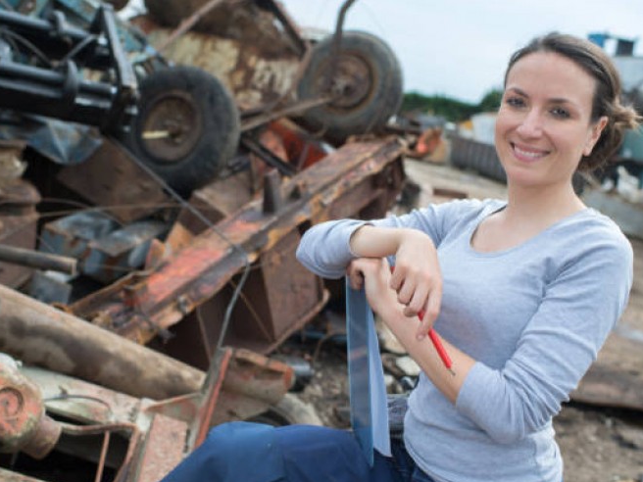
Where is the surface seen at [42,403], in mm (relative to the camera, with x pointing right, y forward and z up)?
(-701, 1766, -408)

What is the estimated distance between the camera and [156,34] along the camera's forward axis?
7.27 m

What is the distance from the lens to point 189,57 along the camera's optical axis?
7.15 m

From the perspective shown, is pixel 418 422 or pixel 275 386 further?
pixel 275 386

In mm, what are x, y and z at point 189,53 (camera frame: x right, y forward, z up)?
(-1338, 7152, 1904)

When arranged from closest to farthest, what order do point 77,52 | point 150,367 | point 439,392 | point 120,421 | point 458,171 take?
point 439,392 < point 120,421 < point 150,367 < point 77,52 < point 458,171

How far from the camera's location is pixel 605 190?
1265cm

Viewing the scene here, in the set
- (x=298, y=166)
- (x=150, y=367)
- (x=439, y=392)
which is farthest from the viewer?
(x=298, y=166)

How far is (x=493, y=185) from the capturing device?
680 inches

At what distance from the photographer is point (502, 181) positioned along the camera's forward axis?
60.8 feet

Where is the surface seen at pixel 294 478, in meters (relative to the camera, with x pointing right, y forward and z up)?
(-0.05, 1.36, -0.46)

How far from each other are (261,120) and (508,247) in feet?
14.9

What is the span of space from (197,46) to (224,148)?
8.88 ft

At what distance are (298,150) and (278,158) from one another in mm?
477

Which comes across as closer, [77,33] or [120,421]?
[120,421]

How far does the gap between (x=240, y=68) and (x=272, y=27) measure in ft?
1.98

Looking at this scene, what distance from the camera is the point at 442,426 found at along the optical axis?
4.19 ft

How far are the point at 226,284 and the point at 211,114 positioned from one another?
158 cm

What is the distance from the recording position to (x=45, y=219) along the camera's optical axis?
4.76 m

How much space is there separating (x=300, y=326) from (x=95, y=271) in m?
1.20

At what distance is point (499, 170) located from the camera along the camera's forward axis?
1844cm

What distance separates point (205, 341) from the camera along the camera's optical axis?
11.6 feet

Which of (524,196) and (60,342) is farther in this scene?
(60,342)
